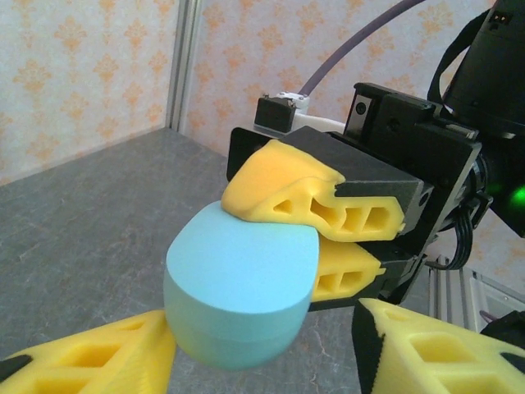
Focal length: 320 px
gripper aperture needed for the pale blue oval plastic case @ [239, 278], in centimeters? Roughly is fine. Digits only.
4
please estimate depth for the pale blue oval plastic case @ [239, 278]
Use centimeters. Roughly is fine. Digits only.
8
